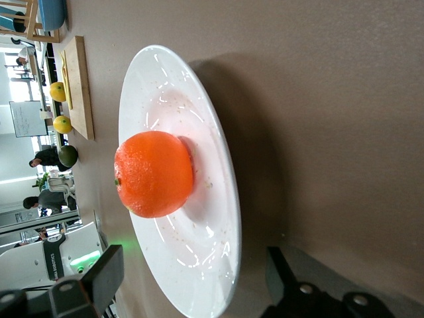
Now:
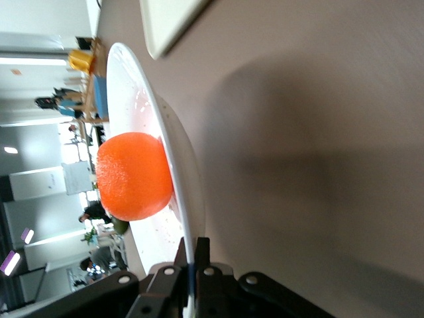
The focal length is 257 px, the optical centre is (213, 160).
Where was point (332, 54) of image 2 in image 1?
out of view
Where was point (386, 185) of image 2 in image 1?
[275, 17]
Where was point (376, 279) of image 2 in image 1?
[260, 119]
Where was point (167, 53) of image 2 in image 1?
out of view
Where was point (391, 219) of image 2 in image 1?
[276, 52]
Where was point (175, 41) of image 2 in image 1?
out of view
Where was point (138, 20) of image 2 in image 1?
out of view
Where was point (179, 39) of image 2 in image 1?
out of view
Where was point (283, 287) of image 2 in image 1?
on the gripper
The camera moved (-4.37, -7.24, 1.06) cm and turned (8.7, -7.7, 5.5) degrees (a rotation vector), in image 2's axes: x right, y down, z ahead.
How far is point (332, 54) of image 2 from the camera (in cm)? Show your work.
Match in image 1: out of view, so can't triangulate
Depth ≈ 14.7 cm
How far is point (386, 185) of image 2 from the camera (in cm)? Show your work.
Match in image 1: (275, 17)
Lens distortion: small
Without the rotation = (275, 17) rotated by (-8.7, 7.7, -5.5) degrees = (295, 54)
Disparity in y = 54 - 185 = -131 px
Pixels from centre = 54 - 160 = -106 px
Depth = (focal length × move down - pixels from centre × move ahead) / disparity = (257 × (-7.24) - (-106) × 1.06) / (-131) = (-1860.68 - (-112.36)) / (-131) = -1748.32 / (-131) = 13.3 cm
